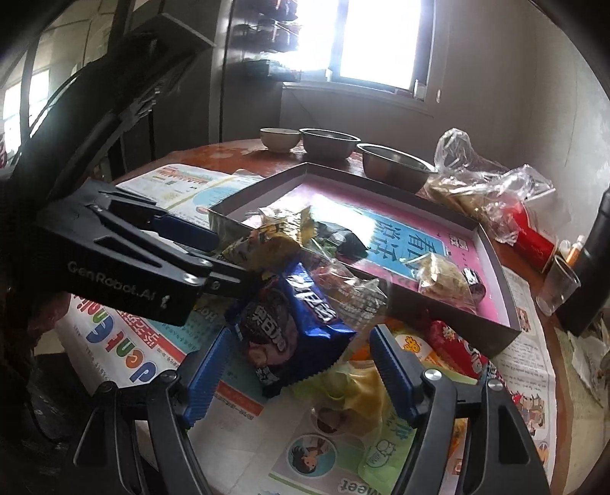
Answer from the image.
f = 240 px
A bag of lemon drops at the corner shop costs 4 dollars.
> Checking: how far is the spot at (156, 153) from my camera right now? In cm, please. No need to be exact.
102
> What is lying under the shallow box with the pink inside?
Sheets of printed newspaper are lying under the box.
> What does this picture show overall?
A black robotic gripper is reaching over a table scattered with wrapped snacks, a shallow box and some bowls near a bright window.
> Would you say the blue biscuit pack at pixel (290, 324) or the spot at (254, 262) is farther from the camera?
spot at (254, 262)
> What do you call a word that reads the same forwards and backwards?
A word that reads the same both ways is called a palindrome.
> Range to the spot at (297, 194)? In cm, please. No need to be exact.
32
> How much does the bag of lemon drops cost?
The bag of lemon drops costs 4 dollars.
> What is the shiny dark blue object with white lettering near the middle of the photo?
A wrapped snack packet
